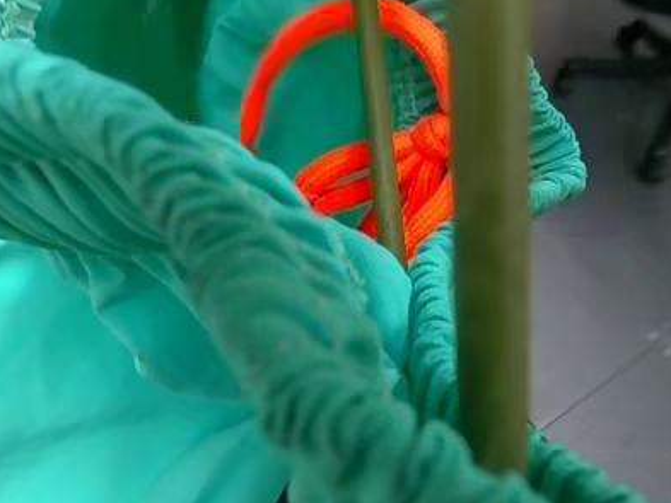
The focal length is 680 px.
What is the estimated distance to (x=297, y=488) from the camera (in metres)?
0.075

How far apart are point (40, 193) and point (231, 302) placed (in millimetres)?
29

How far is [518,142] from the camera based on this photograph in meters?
0.079

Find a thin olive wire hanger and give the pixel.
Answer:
[487,178]

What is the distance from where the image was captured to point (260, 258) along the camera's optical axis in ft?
0.266

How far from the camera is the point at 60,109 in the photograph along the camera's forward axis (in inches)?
3.13

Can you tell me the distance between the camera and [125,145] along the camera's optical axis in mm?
81

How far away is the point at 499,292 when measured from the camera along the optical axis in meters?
0.081

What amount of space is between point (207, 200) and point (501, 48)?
3.8 centimetres

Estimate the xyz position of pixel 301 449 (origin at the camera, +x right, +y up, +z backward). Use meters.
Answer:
(-0.004, -0.022, -0.073)

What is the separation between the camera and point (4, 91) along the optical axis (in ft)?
0.257

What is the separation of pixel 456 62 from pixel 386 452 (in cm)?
4.5

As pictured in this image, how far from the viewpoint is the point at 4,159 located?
3.29 inches

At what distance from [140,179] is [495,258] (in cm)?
4.4

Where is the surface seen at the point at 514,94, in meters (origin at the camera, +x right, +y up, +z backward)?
(0.020, 0.018, -0.078)
